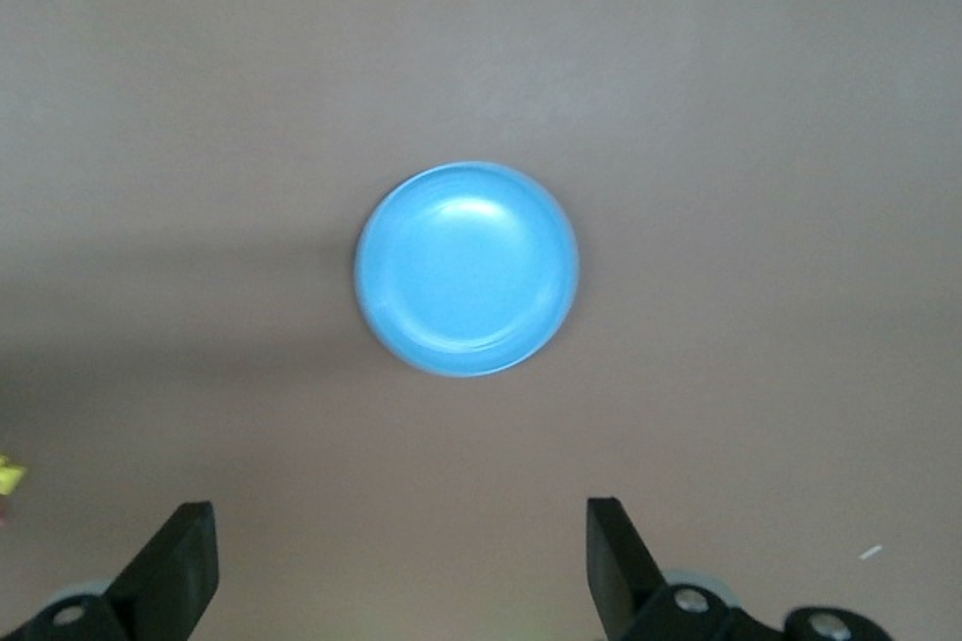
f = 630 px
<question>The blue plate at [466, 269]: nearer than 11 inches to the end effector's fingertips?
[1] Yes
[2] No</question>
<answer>2</answer>
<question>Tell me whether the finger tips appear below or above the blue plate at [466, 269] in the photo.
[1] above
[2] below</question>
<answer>2</answer>
